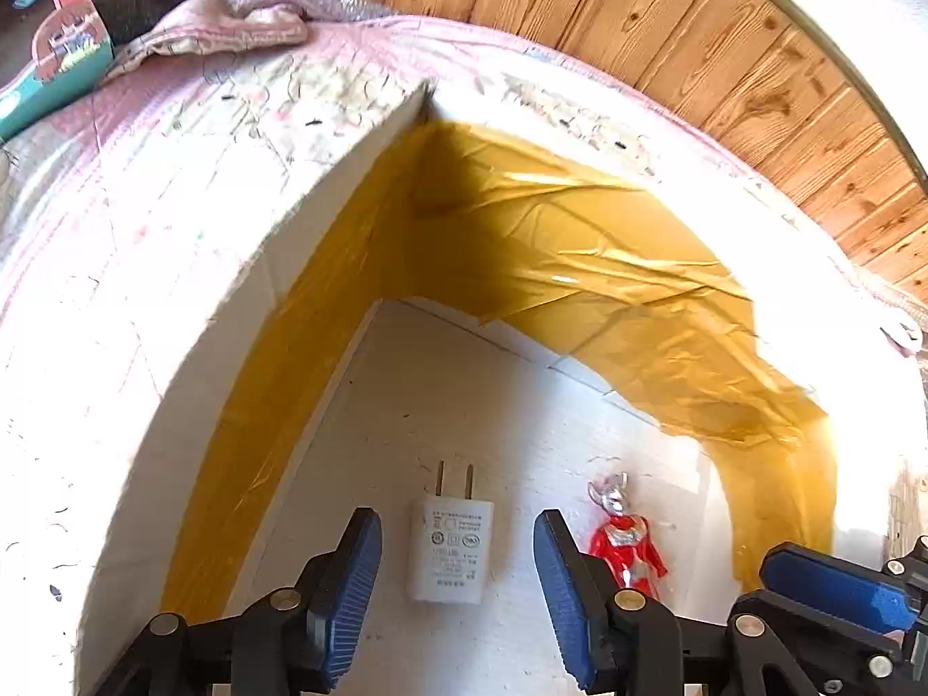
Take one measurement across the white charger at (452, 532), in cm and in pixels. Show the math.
Real size ≈ 3.1 cm
Edge pixels: (412, 529), (490, 536)
Apparent size = sqrt((490 - 412)^2 + (536 - 529)^2) = 78 px
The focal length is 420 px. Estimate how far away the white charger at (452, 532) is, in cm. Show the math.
Distance = focal length * real size / apparent size = 420 * 3.1 / 78 = 16.7 cm
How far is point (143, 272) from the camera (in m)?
0.17
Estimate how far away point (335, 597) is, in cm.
8.0
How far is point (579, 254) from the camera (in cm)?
13.4
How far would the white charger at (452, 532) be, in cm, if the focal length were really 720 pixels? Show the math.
Distance = focal length * real size / apparent size = 720 * 3.1 / 78 = 28.6 cm
